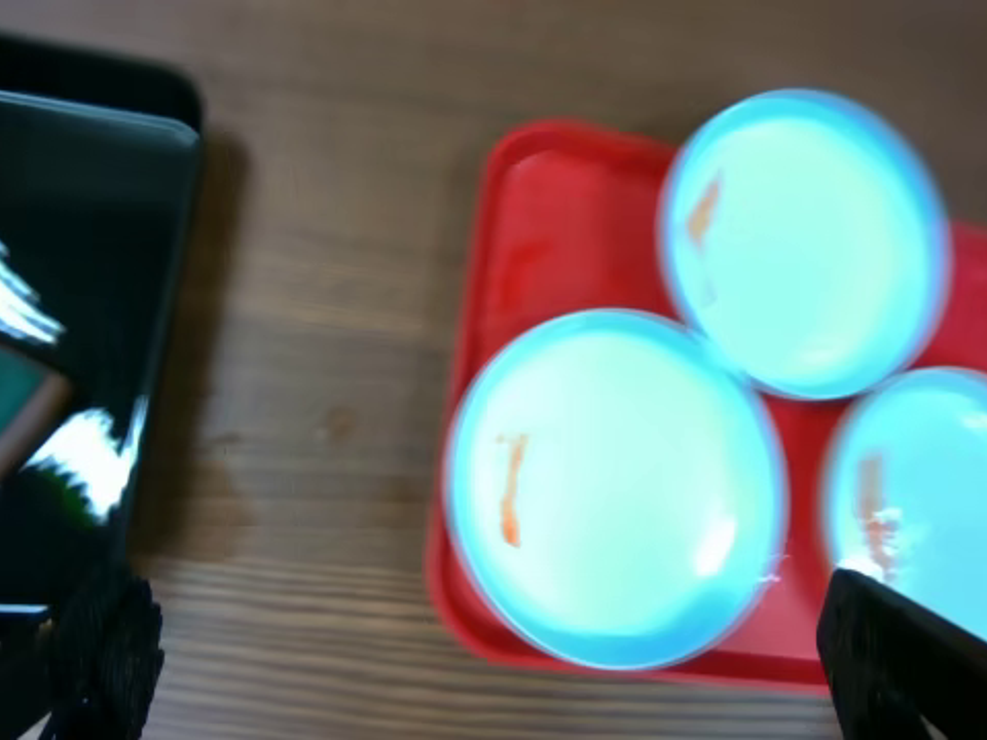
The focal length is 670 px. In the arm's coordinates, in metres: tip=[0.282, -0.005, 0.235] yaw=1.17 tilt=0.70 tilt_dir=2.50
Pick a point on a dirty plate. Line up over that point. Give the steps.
Dirty plate: at (617, 506)
Spot straight below the gripper: (388, 545)
Gap right in the picture ~ 0.123 m
Gap up in the picture ~ 0.020 m
Picture right, in the arm's axes = (cos(yaw), sin(yaw)) = (cos(1.17), sin(1.17)) = (0.390, 0.921)
Picture up, in the arm's axes = (-sin(yaw), cos(yaw)) = (-0.921, 0.390)
Move = gap right * picture right + gap up * picture up = 0.123 * (0.390, 0.921) + 0.020 * (-0.921, 0.390) = (0.030, 0.121) m
Target = tip + move = (0.282, -0.005) + (0.030, 0.121) = (0.312, 0.116) m
Distance to move = sqrt(0.030**2 + 0.121**2) = 0.125 m
Already lined up (within 0.02 m)? 0.125 >= 0.02, so no
